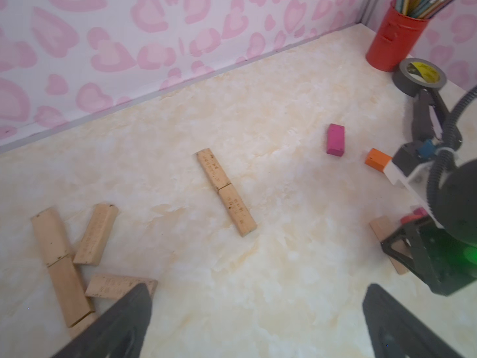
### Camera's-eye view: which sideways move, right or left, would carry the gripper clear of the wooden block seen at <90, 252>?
Right

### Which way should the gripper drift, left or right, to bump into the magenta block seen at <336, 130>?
Right

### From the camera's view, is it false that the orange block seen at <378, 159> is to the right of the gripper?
No

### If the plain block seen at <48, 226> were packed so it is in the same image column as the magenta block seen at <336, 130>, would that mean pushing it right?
Yes

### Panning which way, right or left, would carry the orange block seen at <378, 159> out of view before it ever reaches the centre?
Left

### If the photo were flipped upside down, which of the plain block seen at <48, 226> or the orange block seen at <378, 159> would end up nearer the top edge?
The plain block

